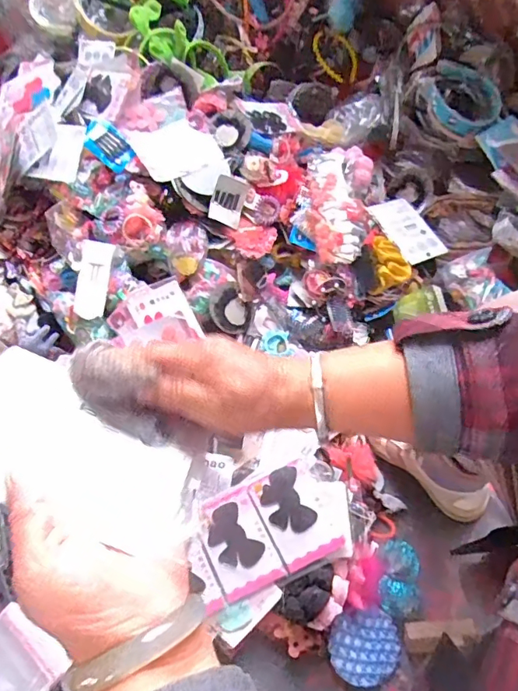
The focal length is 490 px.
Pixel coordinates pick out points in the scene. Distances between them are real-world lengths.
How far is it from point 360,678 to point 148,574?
54.1 centimetres

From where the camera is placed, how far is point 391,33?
49.18 inches

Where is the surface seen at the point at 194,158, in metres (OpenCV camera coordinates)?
(-0.119, -0.342, 0.900)

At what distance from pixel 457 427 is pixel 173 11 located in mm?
1130

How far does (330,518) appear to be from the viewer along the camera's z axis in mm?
663

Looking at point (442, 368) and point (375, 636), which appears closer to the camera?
point (442, 368)

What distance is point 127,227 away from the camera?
34.12 inches

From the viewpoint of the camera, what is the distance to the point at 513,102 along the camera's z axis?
104.9 centimetres

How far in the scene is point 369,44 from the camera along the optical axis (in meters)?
1.235

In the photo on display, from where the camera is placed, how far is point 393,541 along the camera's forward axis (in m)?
0.729

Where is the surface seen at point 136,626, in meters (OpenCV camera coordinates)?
(-0.060, 0.137, 0.239)

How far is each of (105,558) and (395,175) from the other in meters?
1.017

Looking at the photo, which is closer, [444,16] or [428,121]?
[428,121]

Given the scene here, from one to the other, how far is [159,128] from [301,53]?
0.489m

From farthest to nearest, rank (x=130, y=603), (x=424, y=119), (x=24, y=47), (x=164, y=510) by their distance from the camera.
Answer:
1. (x=24, y=47)
2. (x=424, y=119)
3. (x=164, y=510)
4. (x=130, y=603)

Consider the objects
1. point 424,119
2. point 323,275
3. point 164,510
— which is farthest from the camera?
point 424,119

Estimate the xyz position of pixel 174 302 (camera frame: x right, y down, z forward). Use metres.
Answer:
(-0.148, -0.076, 0.866)

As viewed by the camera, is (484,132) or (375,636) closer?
(375,636)

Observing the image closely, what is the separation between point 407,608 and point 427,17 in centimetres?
124.9

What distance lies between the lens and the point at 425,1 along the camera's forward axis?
3.922 feet

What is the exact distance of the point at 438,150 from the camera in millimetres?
1054

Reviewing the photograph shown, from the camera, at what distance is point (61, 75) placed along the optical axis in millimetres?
1056

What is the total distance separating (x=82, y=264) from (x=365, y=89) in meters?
0.823
